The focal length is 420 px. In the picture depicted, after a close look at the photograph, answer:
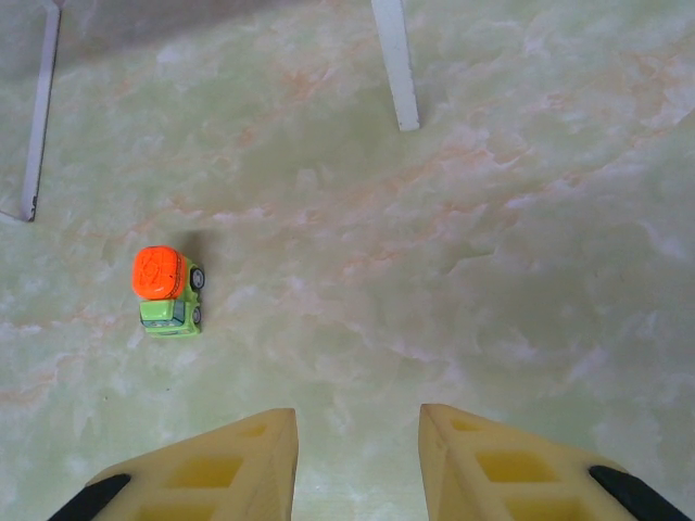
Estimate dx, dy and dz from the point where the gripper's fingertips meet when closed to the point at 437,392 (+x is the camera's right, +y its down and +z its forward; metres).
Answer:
(0.042, 0.030, 0.121)

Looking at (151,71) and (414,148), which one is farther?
(151,71)

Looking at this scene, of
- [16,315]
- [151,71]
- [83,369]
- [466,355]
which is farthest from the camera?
[151,71]

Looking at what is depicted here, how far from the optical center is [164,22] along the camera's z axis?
330 mm

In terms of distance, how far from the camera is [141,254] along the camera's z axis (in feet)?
0.764

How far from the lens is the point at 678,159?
217 mm

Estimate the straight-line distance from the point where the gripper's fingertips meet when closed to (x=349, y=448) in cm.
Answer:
13.7

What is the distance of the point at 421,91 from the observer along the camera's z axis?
0.262 metres

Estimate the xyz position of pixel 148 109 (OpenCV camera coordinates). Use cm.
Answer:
(-14.9, -11.2, 30.9)

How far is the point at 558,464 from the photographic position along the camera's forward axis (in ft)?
0.210

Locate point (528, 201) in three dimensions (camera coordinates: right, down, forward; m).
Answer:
(0.097, -0.033, 0.229)

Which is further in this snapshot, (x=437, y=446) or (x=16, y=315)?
(x=16, y=315)

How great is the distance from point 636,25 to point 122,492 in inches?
12.51

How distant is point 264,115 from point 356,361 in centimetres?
17.4

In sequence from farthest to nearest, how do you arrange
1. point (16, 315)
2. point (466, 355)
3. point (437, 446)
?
1. point (16, 315)
2. point (466, 355)
3. point (437, 446)

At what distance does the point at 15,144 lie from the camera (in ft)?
1.085

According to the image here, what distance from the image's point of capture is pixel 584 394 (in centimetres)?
19.9

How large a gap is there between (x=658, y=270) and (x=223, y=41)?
0.315m

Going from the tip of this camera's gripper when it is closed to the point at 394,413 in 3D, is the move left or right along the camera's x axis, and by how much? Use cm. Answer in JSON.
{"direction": "right", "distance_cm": 2.1}

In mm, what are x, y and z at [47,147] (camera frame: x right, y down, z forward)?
(-234, -88, 323)

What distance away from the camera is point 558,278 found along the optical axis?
0.215 meters

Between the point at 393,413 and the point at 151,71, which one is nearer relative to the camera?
the point at 393,413

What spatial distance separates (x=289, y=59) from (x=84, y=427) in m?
0.271

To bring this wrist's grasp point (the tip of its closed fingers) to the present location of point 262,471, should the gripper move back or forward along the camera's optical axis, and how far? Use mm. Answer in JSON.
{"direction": "back", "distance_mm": 29}

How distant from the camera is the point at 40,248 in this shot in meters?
0.297

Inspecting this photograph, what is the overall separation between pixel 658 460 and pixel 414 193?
0.173 metres

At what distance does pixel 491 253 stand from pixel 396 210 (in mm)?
58
